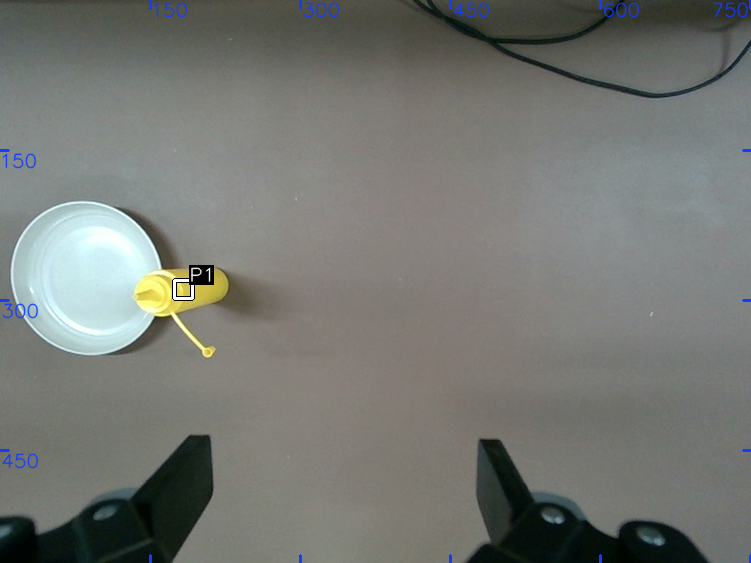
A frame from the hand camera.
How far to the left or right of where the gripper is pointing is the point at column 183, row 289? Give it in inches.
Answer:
left: 7.4
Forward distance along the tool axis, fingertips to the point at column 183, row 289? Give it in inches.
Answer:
12.1
